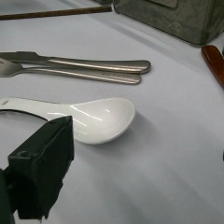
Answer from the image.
Input: From the viewpoint of this shot, is the spot at pixel (181, 83) under 40 centimetres away? Answer yes or no.
Output: Yes.
Input: In this picture, how far from the camera is the spot at pixel (178, 172)?
Output: 12.6 centimetres.
Input: what is distance of the spot at pixel (87, 83) to the camera
Output: 19.6 centimetres.
Input: Please compute the straight-line distance between the spot at pixel (95, 83) and the spot at pixel (181, 83).
Output: 7.9 centimetres.
Input: which is deeper the spot at pixel (125, 76) or the spot at pixel (70, 147)
Output: The spot at pixel (125, 76).
Input: How much distance separates the camera from the spot at pixel (99, 127)?
Output: 13.8 centimetres.
